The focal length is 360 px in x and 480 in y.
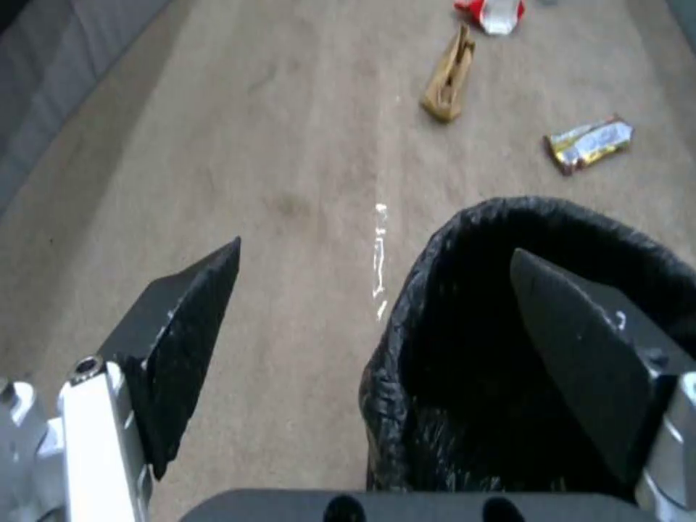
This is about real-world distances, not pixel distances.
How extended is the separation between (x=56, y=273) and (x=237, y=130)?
33.0cm

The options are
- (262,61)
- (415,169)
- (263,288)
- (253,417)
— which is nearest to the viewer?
(253,417)

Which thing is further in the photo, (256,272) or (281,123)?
(281,123)

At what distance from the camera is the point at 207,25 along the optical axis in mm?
786

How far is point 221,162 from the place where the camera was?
625 millimetres

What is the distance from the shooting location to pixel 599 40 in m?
0.874

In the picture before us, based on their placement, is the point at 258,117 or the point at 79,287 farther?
the point at 258,117

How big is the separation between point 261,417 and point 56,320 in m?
0.303

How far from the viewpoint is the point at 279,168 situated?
0.630 m

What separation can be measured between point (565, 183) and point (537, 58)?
29.3 cm

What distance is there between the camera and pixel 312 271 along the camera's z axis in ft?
1.807

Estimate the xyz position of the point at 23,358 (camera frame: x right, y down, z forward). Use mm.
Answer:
(-423, 96, 454)

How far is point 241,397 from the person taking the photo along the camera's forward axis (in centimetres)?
46.7

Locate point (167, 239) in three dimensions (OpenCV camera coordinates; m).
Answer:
(-0.283, -0.024, 0.550)

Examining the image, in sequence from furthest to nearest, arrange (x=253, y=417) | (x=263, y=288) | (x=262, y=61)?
(x=262, y=61) → (x=263, y=288) → (x=253, y=417)

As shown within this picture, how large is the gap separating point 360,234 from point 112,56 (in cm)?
57.5

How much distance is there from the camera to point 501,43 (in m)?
0.837

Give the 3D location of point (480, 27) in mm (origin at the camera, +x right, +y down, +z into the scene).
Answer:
(320, -425, 856)

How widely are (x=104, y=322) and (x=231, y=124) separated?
33.5 centimetres

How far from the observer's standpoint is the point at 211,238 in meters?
0.559

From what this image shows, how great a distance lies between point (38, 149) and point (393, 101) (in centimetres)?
63.9

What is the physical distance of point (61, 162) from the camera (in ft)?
1.963

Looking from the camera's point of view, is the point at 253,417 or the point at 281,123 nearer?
the point at 253,417
